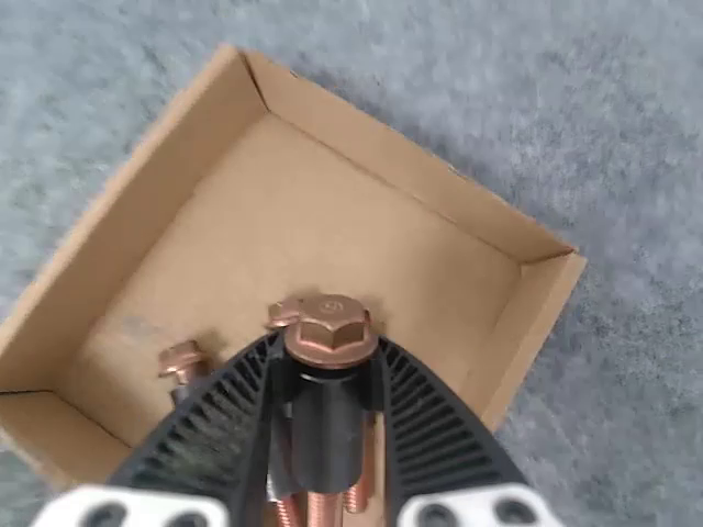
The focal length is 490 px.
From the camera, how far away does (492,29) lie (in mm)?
244

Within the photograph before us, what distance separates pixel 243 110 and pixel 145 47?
0.257 feet

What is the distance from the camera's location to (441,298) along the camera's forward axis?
0.210 meters

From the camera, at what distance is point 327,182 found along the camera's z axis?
0.222 meters

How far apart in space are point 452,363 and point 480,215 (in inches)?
2.42

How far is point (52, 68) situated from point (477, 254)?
0.750 ft

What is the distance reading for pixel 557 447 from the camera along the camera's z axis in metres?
0.195

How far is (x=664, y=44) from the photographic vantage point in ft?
0.780

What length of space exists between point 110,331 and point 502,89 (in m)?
0.206

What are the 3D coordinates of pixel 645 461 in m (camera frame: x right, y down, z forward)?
(0.110, 0.077, 0.193)

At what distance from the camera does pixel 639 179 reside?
221 millimetres

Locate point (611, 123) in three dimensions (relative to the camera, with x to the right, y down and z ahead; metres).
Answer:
(0.114, -0.065, 0.228)

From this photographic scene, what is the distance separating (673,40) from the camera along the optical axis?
0.782 ft

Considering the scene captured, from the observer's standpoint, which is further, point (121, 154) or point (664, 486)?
point (121, 154)

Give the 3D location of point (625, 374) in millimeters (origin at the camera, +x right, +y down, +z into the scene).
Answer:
(107, 45, 201)

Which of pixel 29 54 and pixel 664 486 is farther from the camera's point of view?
pixel 29 54

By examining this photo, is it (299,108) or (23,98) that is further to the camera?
(23,98)

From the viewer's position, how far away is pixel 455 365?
20.3 centimetres

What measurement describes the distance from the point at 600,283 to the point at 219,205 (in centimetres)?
16.8

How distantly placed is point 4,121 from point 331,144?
16.3 centimetres

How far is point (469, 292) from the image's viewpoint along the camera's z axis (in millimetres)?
210
